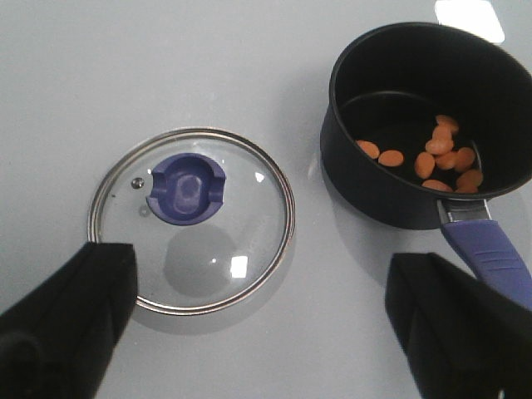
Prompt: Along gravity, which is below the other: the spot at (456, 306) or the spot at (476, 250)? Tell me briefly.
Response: The one that's lower is the spot at (476, 250).

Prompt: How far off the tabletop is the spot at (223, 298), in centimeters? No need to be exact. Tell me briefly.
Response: Relative to the tabletop, the height of the spot at (223, 298) is 0 centimetres.

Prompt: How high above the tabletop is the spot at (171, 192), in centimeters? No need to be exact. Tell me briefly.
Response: Relative to the tabletop, the height of the spot at (171, 192) is 5 centimetres.

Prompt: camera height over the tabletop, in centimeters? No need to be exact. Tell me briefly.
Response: The lens's height over the tabletop is 33 centimetres.

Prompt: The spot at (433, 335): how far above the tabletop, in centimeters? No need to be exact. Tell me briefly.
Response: The spot at (433, 335) is 25 centimetres above the tabletop.

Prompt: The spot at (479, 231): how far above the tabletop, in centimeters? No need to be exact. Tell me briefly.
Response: The spot at (479, 231) is 8 centimetres above the tabletop.

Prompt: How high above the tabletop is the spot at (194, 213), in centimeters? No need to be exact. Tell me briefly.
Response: The spot at (194, 213) is 5 centimetres above the tabletop.

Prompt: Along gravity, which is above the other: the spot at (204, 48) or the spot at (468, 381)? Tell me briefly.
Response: The one that's higher is the spot at (468, 381).

